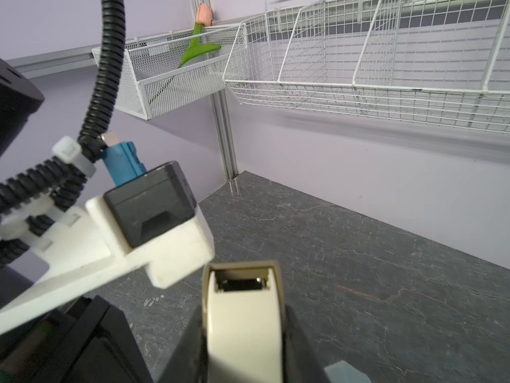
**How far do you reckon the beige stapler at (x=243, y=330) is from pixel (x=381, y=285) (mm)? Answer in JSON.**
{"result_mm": 434}

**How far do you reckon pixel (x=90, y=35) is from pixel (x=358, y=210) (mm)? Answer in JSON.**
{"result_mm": 643}

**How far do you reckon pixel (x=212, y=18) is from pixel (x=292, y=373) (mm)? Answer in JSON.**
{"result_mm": 689}

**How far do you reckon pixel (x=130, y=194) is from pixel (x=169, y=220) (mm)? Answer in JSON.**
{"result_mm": 18}

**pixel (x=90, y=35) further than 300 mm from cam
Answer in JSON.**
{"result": true}

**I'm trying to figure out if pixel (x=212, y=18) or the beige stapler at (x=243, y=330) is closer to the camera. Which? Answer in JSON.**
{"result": "beige stapler at (x=243, y=330)"}

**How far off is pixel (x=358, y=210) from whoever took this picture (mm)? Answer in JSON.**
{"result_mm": 566}

